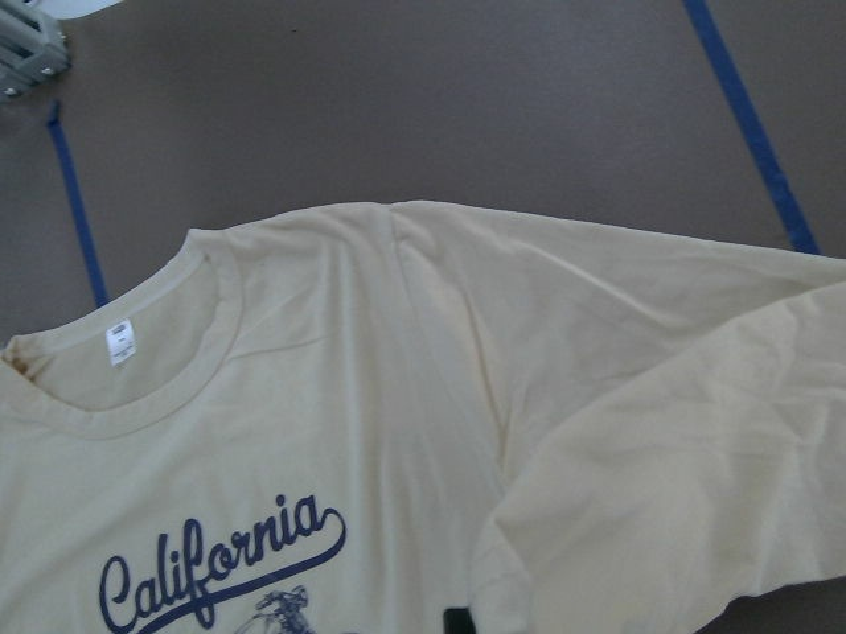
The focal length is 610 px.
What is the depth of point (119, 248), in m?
0.402
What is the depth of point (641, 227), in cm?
32.1
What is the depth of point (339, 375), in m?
0.356
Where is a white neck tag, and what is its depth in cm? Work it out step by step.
Position in the image: (119, 336)
Edges: (117, 324), (124, 359)
Span in pixels = √((124 − 117)² + (359 − 324)²) = 36 px
Actual span ≈ 2.4 cm
Distance from the camera = focal length × actual span ÷ span in pixels = 610 × 2.4 ÷ 36 = 40.7 cm
